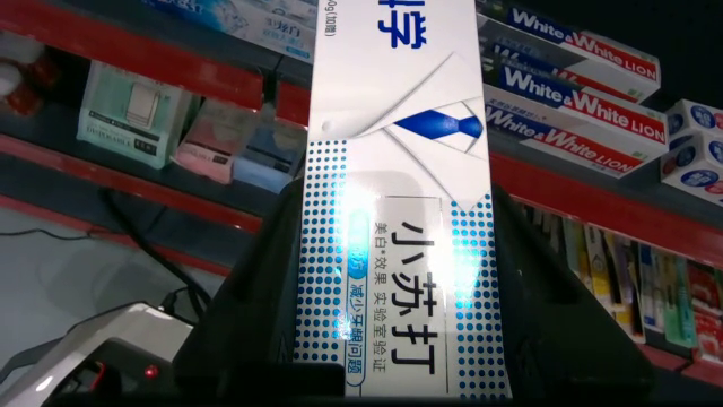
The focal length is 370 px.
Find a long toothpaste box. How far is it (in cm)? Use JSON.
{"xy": [576, 123], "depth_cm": 31.7}
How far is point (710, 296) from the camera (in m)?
0.792
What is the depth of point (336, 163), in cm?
11.0
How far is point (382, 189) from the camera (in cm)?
10.6
